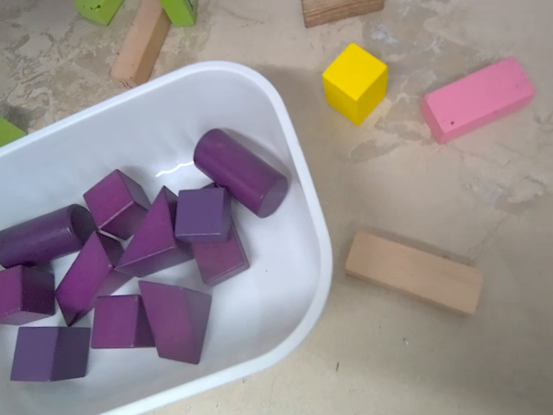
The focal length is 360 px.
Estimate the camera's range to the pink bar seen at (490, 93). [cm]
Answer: 22.8 cm
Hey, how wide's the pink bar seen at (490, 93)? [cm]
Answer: 3.2 cm
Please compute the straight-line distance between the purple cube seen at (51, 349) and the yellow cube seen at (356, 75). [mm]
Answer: 253 mm
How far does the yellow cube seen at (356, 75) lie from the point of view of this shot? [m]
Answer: 0.232 m
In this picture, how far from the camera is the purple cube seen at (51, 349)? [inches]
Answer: 8.8 in
